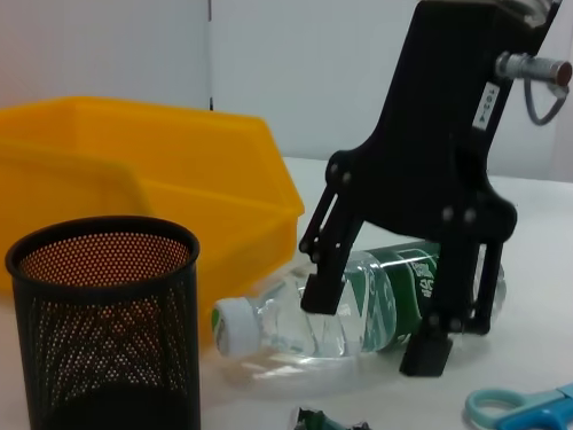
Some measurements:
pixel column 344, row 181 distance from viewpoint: 28.8 cm
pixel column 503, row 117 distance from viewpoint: 78.9 cm
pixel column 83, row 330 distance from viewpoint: 28.2 cm
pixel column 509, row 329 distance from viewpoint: 45.8 cm
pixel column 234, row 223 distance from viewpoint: 50.8 cm
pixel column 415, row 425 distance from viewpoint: 36.1 cm
